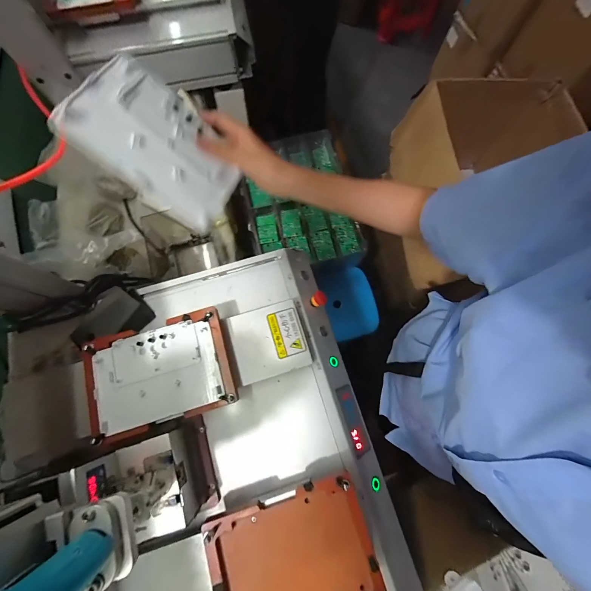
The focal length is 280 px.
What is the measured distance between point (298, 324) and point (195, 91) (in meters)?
0.757

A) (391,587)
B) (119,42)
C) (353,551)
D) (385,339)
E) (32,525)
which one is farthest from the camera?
(385,339)

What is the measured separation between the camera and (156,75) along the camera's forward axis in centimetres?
72.6

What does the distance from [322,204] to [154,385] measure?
38.4 cm

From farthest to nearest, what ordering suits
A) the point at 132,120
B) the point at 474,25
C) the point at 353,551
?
the point at 474,25 > the point at 353,551 > the point at 132,120

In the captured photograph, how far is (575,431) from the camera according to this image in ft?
0.622

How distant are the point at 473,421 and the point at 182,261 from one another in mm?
643

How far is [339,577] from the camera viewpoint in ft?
1.265

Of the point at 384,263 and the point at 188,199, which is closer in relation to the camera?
the point at 188,199

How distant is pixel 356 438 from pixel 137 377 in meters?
0.374

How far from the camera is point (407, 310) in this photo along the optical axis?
117.4 centimetres

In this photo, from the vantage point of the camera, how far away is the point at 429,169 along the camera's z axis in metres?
0.875

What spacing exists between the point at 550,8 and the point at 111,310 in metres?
1.730

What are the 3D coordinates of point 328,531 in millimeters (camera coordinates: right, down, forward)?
(46, 330, 393)

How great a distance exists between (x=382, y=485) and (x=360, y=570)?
0.123 metres

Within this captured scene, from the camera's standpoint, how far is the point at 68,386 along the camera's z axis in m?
0.464

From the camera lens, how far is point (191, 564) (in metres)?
0.409

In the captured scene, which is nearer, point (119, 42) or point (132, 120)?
point (132, 120)

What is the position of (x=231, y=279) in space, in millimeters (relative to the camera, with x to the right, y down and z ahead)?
(-123, -30, 544)

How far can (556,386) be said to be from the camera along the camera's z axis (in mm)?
200

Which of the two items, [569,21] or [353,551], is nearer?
[353,551]

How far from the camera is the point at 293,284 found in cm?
55.0

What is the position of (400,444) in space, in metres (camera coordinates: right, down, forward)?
(0.199, 0.282, 0.532)
